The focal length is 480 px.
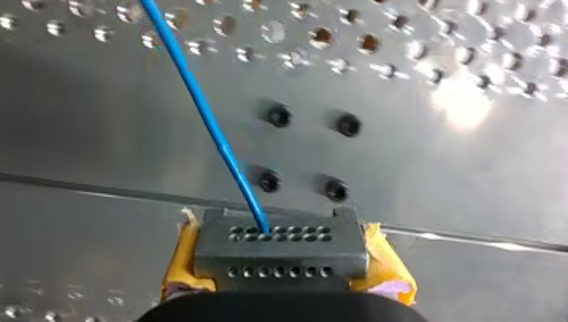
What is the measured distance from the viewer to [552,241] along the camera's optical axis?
8.77 inches

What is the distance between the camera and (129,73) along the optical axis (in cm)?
20.4

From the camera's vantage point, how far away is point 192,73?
0.203m

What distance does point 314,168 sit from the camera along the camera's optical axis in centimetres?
21.4

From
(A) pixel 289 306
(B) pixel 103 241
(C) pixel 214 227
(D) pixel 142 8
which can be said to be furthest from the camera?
(B) pixel 103 241

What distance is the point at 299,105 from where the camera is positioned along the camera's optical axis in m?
0.207

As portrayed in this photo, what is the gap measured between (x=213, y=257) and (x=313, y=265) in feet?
0.076

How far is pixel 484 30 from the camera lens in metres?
0.200

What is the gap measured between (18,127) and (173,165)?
70mm

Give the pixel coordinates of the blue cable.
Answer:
(203, 113)

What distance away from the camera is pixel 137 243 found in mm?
223

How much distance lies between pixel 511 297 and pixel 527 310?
11 mm

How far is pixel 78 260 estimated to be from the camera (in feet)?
0.740

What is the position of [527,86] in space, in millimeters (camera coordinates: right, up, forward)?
(102, 31, 205)

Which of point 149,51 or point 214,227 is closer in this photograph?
point 214,227

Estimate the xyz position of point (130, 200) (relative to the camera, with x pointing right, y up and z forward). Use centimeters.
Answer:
(-7.1, -1.8, 21.8)

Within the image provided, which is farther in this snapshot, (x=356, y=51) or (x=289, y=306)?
(x=356, y=51)

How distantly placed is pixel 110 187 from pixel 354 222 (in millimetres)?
136
